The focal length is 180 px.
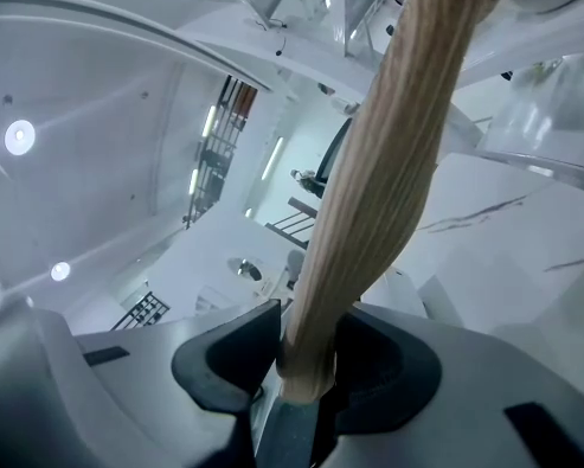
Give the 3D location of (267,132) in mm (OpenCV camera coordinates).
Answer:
(-566, -2127, 3415)

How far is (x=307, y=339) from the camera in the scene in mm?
80

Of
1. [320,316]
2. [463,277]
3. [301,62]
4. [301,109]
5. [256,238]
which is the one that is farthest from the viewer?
[301,109]

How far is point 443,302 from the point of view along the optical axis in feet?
0.50

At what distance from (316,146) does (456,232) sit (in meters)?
4.29

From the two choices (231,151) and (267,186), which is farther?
(267,186)

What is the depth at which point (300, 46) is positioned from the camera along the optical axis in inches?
24.42

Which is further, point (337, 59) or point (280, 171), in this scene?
point (280, 171)

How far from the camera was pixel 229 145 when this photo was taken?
12.276 ft

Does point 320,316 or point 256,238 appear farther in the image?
point 256,238

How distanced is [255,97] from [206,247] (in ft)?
10.19

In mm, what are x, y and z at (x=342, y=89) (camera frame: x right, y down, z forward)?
(264, -786, 765)

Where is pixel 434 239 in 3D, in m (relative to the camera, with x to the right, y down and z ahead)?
(0.197, 0.013, 0.207)

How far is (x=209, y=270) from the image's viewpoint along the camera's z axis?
121.68 inches

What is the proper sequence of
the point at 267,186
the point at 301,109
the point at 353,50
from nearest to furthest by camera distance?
the point at 353,50
the point at 301,109
the point at 267,186

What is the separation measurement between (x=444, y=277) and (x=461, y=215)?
8.6 centimetres

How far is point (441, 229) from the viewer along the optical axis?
7.89 inches

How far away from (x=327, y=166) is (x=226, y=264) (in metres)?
2.42

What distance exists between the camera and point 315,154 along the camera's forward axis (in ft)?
13.06

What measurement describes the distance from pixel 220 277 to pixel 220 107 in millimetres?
3608

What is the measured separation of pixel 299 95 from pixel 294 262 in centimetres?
380.1

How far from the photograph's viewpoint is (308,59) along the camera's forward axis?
2.145 feet

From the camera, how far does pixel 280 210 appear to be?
4.76 meters
